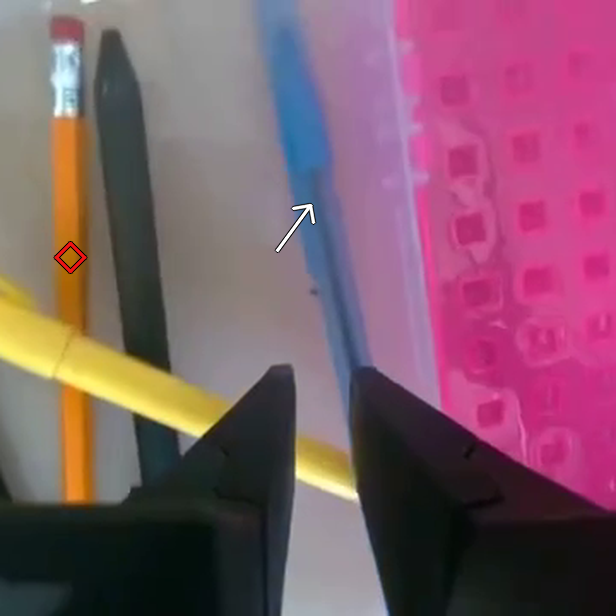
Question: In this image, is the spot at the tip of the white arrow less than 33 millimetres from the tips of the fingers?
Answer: No.

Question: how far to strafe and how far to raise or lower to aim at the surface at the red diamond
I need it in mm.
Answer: Pointing the fingers straight at the surface at the red diamond calls for a shift of 52 millimetres to the left and 24 millimetres up.

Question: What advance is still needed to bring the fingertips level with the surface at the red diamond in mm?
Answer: Moving straight along its axis, the tool tip reaches the level of the surface at the red diamond after 19 millimetres.

